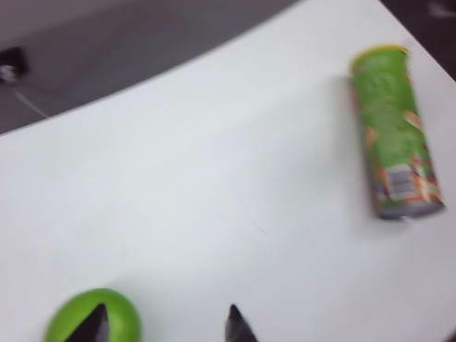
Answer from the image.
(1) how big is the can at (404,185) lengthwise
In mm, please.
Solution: 214 millimeters
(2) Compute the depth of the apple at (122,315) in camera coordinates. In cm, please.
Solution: 34.8 centimeters
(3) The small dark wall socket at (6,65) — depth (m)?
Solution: 0.886 meters
